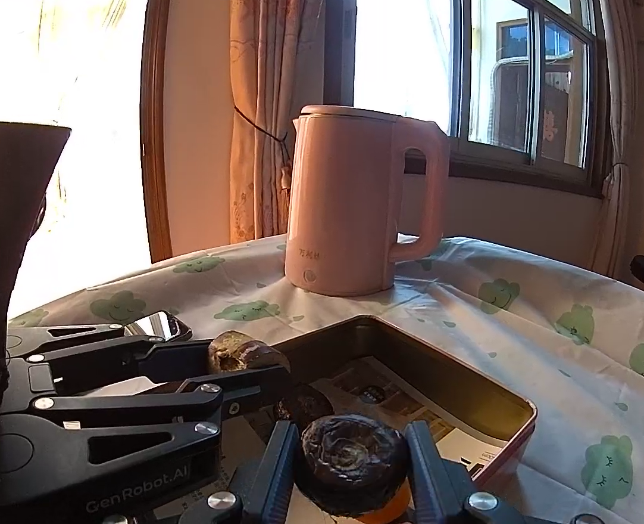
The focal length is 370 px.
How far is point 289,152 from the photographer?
100.4 cm

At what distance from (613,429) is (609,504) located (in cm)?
7.5

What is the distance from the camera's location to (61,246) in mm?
919

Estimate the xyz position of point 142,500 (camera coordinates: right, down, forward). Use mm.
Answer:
(-48, 58, 71)

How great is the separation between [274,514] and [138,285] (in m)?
0.380

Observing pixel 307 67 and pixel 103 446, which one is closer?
pixel 103 446

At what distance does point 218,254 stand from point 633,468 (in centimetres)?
50.1

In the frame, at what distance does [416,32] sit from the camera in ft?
4.007

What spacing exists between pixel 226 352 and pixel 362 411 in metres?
0.117

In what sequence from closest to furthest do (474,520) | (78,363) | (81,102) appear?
(474,520), (78,363), (81,102)

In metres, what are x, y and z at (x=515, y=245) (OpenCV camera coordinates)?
(0.908, -0.112, 1.566)

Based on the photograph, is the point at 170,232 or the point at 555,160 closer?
the point at 170,232

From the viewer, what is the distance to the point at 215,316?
373 mm

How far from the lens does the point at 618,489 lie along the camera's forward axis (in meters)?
0.136

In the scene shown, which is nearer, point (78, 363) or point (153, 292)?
point (78, 363)

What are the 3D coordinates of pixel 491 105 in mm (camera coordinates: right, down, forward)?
(750, -761, 1454)

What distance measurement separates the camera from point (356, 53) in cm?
115.6

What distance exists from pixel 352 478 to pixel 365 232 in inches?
13.12

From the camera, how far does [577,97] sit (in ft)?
5.463

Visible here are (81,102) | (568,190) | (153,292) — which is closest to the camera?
(153,292)

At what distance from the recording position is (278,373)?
15.4 centimetres

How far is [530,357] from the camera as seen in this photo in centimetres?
27.7

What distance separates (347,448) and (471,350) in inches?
9.30
